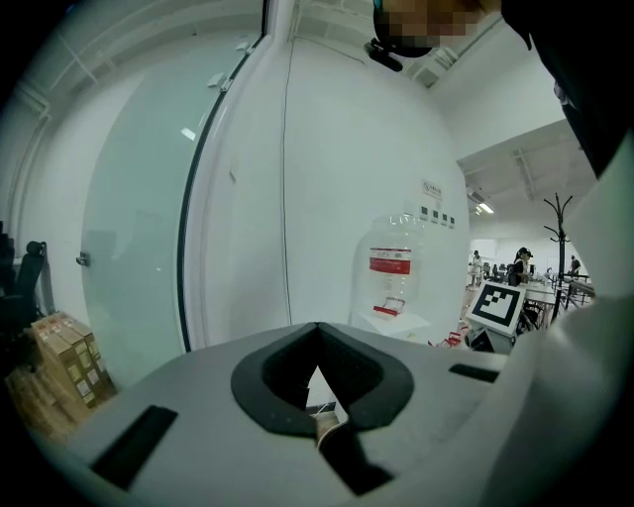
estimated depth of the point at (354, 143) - 74.3 cm
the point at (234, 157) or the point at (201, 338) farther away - the point at (234, 157)
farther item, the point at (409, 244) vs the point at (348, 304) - the point at (348, 304)
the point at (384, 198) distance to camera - 79.0 cm
